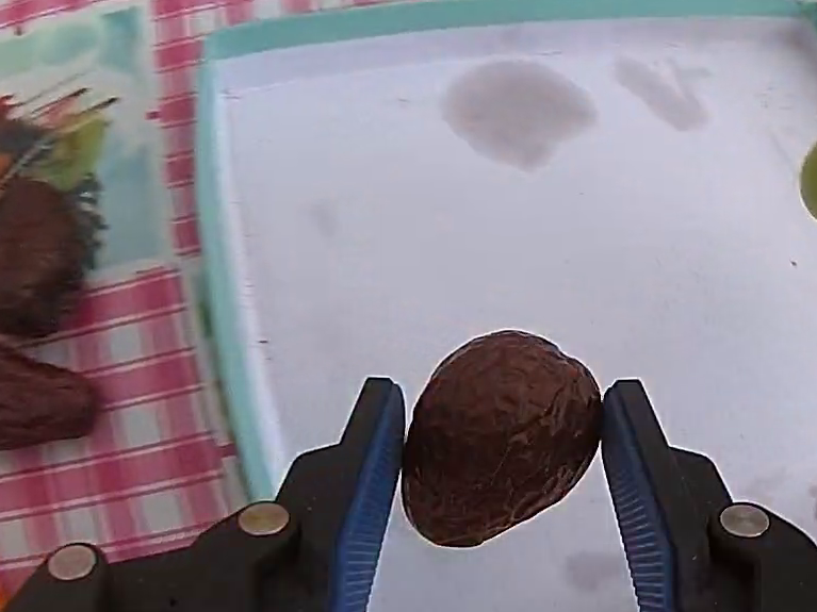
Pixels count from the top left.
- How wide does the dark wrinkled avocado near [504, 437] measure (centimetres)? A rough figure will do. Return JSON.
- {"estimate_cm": 3}
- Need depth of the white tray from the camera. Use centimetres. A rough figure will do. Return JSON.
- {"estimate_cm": 24}
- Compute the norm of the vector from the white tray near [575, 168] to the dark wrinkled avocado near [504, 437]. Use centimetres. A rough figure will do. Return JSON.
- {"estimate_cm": 15}
